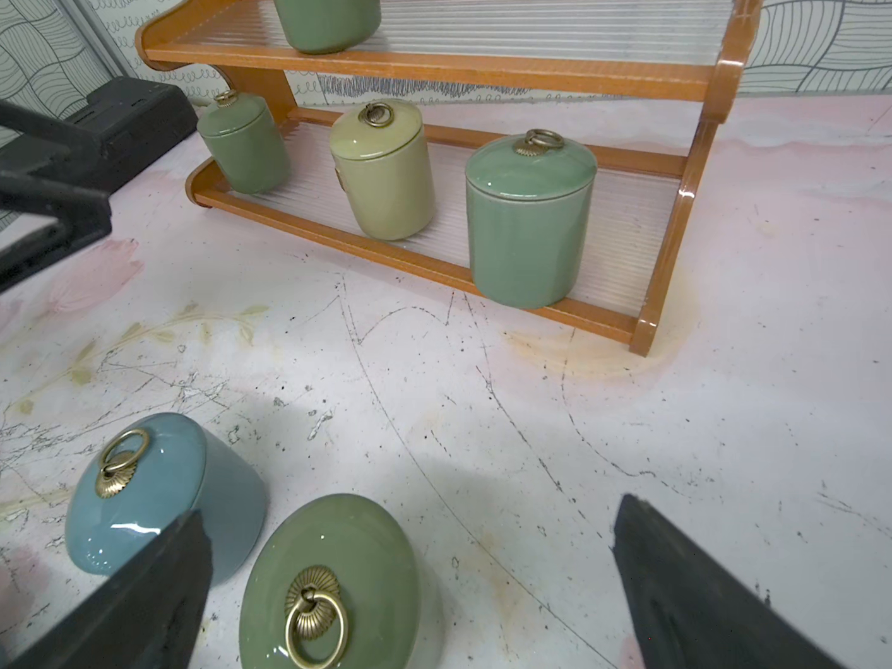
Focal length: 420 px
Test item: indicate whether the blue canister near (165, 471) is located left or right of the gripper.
left
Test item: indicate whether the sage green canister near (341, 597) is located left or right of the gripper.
left
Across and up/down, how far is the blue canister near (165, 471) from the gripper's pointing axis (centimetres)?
left 12.4 cm; down 8.4 cm
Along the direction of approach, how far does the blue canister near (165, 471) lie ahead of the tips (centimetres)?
about 8.8 cm
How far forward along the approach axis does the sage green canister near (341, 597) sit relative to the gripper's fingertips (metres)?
about 0.032 m
